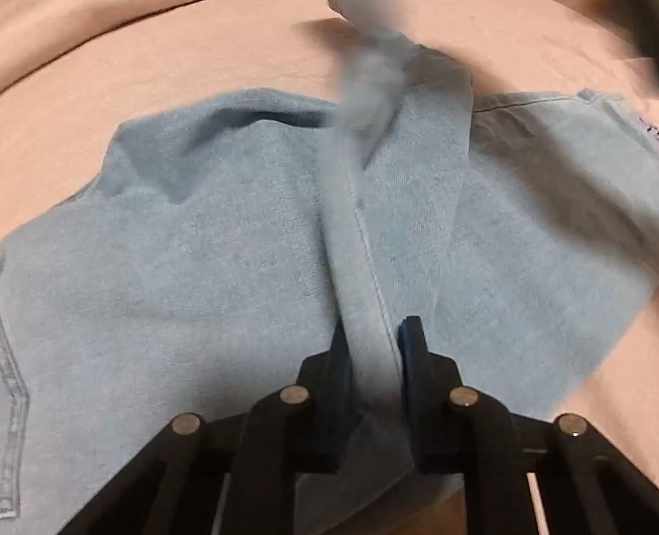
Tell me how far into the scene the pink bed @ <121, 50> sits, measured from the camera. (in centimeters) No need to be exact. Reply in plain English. The z-distance from the camera to the pink bed @ <121, 50> is 29 cm.
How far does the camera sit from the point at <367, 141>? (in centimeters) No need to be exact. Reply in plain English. The z-distance from the camera to the point at <367, 141> is 17 cm.
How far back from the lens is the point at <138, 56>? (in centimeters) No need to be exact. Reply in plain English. Along the camera's viewing axis, the point at <138, 56> is 27 cm out.
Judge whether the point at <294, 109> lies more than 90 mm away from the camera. yes
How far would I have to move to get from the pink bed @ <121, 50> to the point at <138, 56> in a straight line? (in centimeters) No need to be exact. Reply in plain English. Going straight from the pink bed @ <121, 50> to the point at <138, 56> covers 5 cm.
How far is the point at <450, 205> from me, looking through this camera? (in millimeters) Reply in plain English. The camera is separated from the point at <450, 205> by 146 mm.
